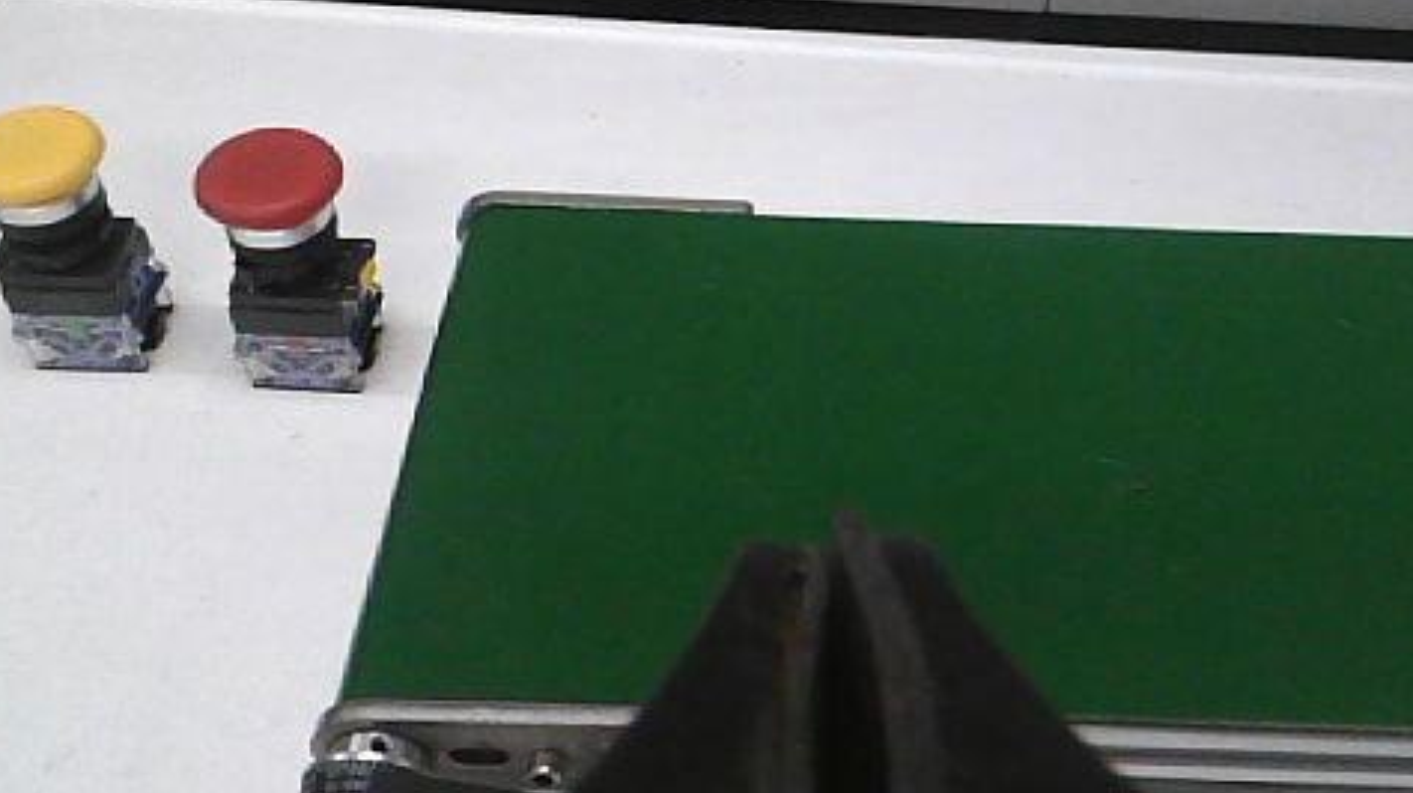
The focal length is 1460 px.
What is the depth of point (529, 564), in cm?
32.2
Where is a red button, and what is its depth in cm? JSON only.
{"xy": [266, 180], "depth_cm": 39.6}
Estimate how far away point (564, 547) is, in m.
0.326
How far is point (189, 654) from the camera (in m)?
0.377
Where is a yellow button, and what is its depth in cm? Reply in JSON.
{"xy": [28, 156], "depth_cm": 39.8}
